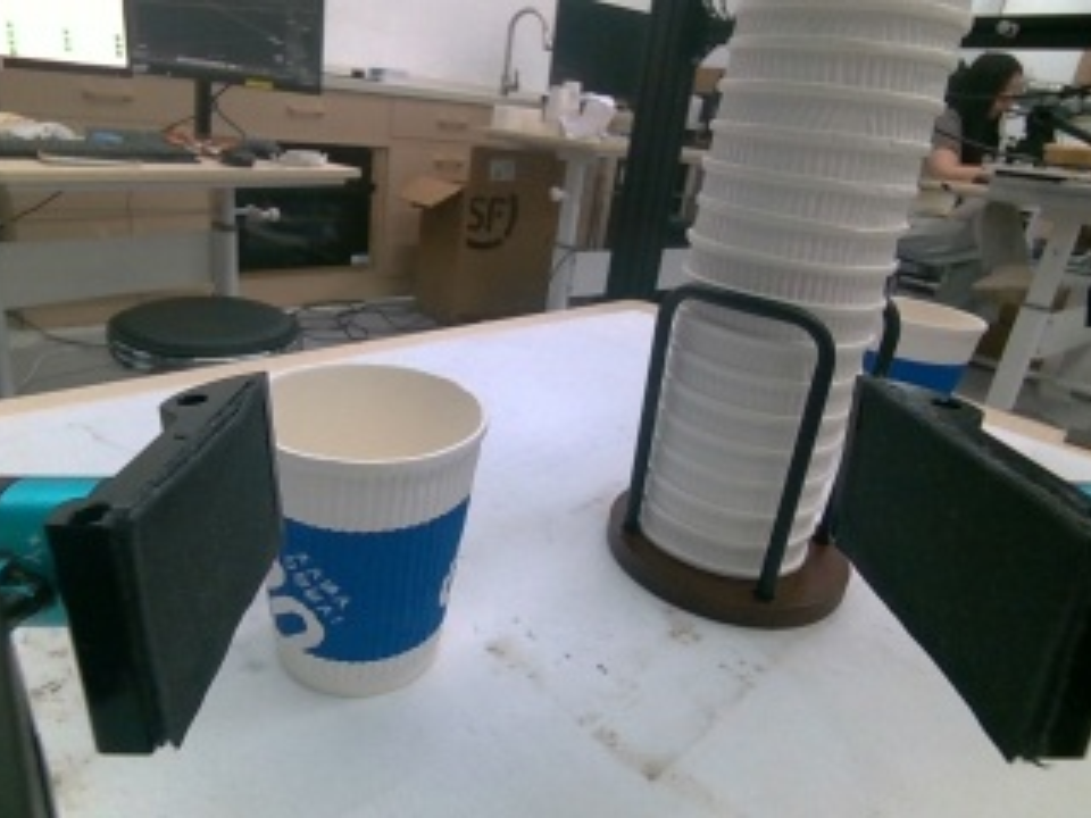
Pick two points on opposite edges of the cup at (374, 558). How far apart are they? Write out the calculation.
Real size ≈ 10.9 cm
Opposite edges: (370, 694), (381, 367)
Size in pixels = √((381 - 370)² + (694 - 367)²) = 327 px
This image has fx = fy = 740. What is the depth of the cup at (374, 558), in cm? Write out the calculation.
Distance from the camera = focal length · real size / size in pixels = 740 · 10.9 / 327 = 24.7 cm
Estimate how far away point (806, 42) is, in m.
0.240
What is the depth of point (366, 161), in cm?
282.3
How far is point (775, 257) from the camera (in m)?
0.261
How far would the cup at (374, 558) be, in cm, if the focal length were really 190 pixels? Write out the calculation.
Distance from the camera = focal length · real size / size in pixels = 190 · 10.9 / 327 = 6.3 cm
